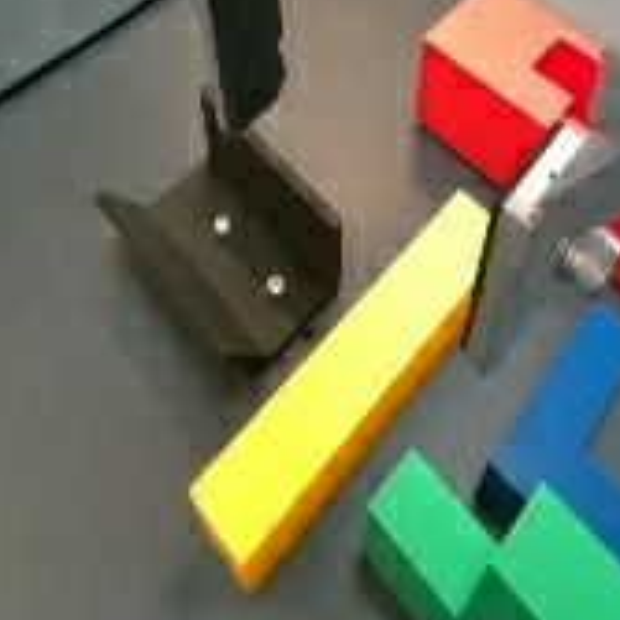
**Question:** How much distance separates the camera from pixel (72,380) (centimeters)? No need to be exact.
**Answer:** About 33 cm.

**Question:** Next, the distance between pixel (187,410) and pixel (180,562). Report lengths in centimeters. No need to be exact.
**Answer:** About 6 cm.

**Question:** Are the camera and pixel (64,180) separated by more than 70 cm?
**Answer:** No.

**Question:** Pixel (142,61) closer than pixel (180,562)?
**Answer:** No.

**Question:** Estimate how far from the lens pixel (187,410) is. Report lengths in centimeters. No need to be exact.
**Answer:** About 32 cm.

